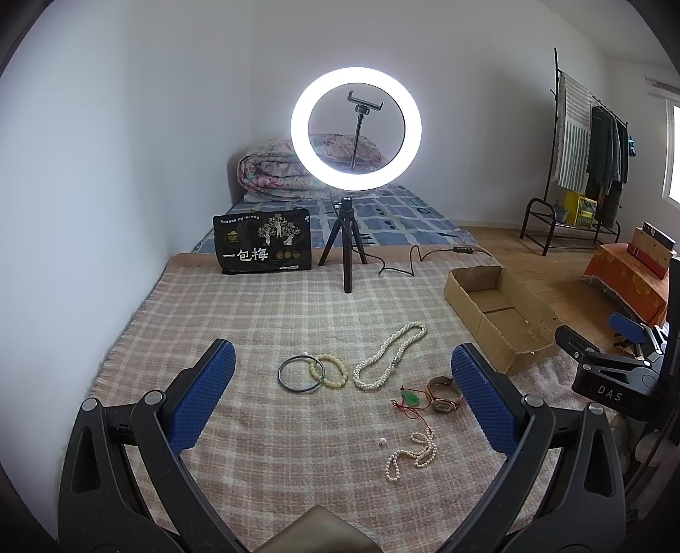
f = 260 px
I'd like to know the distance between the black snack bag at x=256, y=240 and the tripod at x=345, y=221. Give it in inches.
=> About 8.5 inches.
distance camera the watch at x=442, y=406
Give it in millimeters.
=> Roughly 307 millimeters.
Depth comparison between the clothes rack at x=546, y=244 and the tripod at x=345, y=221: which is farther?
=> The clothes rack is the farther one.
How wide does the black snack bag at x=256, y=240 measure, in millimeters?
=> 145 millimeters, roughly.
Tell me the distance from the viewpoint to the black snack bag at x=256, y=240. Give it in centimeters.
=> I'd estimate 59.9 centimeters.
